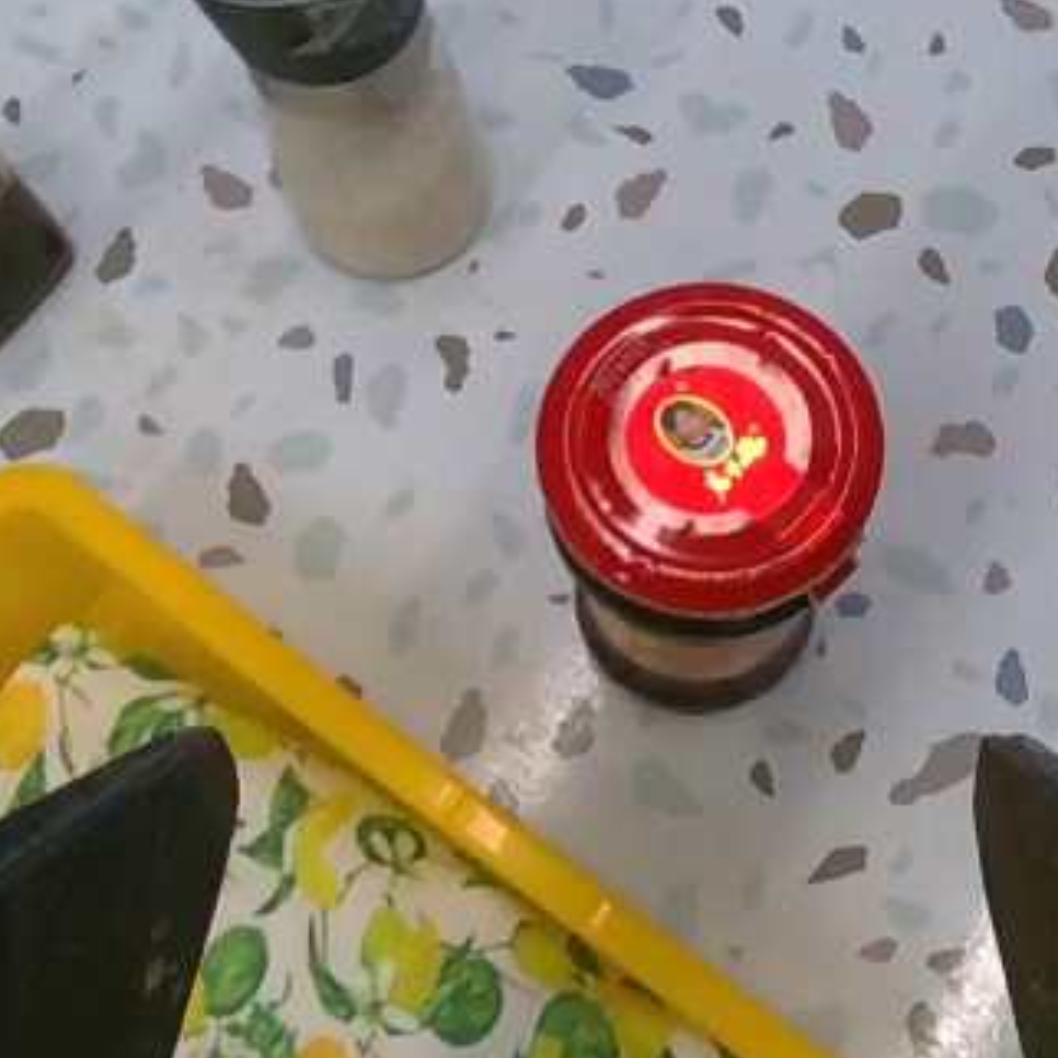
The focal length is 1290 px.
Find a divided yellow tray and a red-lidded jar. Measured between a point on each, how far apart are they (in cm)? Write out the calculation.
Divided yellow tray: at (34, 556), depth ≈ 32.6 cm
Red-lidded jar: at (711, 425), depth ≈ 24.0 cm
Gap across the image ≈ 17.2 cm
Depth gap = 32.6 - 24.0 = 8.6 cm
Distance = sqrt(gap across the image^2 + depth gap^2) = sqrt(17.2^2 + 8.6^2) = 19.2 cm
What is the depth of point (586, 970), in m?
0.295
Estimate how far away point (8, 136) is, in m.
0.413
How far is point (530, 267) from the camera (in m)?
0.400
